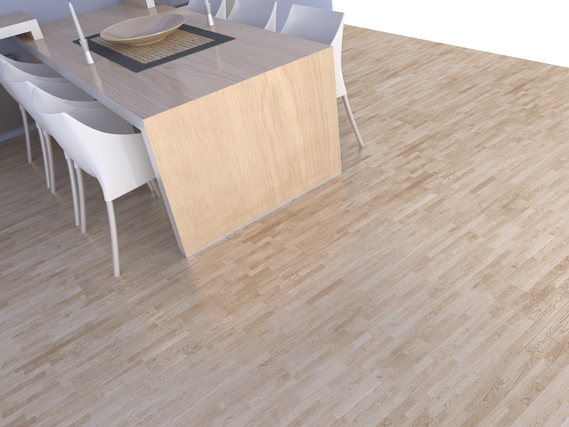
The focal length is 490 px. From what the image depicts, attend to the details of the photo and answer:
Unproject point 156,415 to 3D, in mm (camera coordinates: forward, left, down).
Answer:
(1675, 433, 686)

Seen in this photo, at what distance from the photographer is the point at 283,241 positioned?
92.6 inches

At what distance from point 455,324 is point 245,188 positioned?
3.71 feet

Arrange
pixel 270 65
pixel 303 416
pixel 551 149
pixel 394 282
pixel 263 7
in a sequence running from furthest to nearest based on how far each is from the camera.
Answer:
1. pixel 263 7
2. pixel 551 149
3. pixel 270 65
4. pixel 394 282
5. pixel 303 416

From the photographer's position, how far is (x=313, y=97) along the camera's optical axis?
242 centimetres

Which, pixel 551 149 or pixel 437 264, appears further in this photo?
pixel 551 149

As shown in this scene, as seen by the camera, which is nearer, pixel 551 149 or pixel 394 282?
pixel 394 282

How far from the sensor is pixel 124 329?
2.02 metres

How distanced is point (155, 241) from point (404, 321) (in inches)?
50.8

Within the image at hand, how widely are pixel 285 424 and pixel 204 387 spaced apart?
1.09 feet

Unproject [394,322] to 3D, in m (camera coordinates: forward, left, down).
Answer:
(1.87, -0.42, 0.41)

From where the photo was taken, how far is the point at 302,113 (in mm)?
2420

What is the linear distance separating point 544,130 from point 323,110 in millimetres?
1379

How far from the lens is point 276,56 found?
2.34 meters

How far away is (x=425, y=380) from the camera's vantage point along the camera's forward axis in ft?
5.42

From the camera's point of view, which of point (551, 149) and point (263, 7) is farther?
point (263, 7)

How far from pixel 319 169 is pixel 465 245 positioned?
2.85 feet

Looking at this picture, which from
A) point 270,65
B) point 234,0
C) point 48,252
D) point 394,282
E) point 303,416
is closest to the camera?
point 303,416

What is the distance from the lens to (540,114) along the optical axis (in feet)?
10.0

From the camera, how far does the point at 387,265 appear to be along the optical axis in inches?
83.8

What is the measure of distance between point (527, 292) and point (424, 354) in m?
0.51

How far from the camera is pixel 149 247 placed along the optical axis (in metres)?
2.45

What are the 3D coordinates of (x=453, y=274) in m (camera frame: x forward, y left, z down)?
(2.03, -0.70, 0.25)
